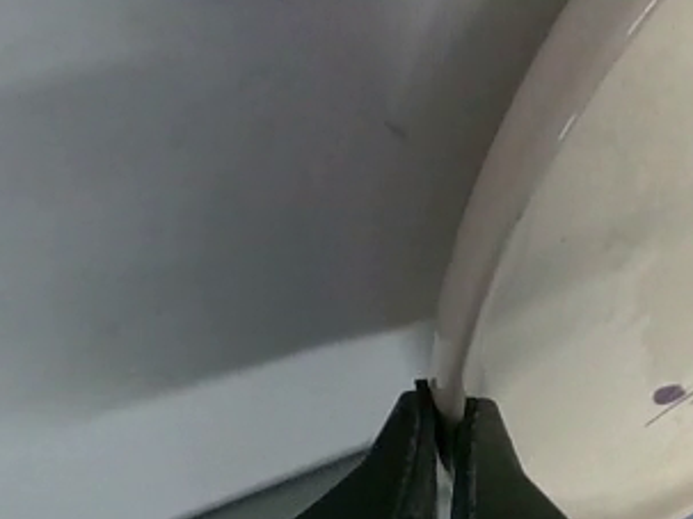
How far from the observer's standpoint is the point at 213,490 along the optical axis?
0.173 meters

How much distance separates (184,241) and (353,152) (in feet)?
0.089

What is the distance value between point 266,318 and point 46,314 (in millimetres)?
34

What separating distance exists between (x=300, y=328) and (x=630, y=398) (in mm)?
80

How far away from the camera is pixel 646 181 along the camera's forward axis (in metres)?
0.147

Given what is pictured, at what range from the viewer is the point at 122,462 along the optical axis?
15.7cm

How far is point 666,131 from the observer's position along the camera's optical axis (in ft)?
0.467

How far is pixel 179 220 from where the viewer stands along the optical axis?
0.423 ft

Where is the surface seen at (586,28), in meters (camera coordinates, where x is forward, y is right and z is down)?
(0.110, 0.030, -0.029)

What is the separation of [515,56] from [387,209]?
0.031 m

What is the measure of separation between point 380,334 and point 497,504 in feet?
0.235

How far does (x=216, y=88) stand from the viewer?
4.63 inches

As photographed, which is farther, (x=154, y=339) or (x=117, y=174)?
(x=154, y=339)

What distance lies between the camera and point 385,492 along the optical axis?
99 millimetres

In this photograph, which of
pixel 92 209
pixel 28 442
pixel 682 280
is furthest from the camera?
pixel 682 280

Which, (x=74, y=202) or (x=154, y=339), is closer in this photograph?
(x=74, y=202)

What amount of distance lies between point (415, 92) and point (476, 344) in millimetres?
38

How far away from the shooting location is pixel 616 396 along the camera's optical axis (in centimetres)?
18.5

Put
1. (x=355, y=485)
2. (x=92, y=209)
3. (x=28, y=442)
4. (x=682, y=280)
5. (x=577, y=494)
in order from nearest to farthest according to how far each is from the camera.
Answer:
1. (x=355, y=485)
2. (x=92, y=209)
3. (x=28, y=442)
4. (x=682, y=280)
5. (x=577, y=494)

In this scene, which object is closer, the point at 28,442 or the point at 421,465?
the point at 421,465

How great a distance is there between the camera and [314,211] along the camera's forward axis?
0.451 feet

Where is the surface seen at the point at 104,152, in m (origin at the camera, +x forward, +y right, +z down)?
(0.117, -0.029, -0.013)

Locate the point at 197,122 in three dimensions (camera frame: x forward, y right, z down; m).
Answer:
(0.120, -0.019, -0.017)
